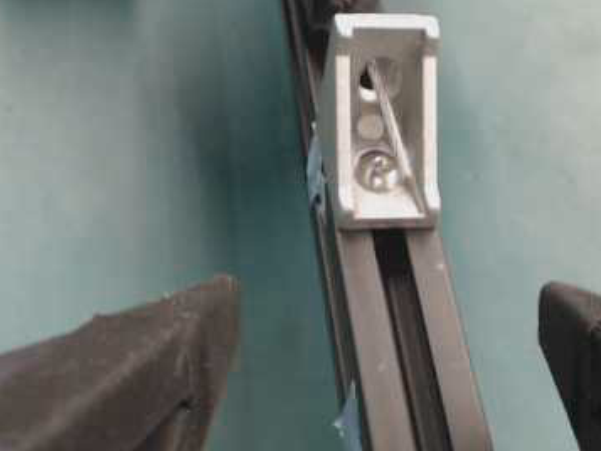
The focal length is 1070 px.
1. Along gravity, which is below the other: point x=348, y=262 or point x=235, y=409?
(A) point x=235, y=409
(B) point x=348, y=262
(A)
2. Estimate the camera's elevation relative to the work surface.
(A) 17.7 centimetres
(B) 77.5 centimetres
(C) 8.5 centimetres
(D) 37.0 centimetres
(A)
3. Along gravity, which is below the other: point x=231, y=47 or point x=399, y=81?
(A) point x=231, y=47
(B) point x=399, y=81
(A)
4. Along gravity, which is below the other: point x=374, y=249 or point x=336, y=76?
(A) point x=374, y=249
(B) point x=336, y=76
(A)
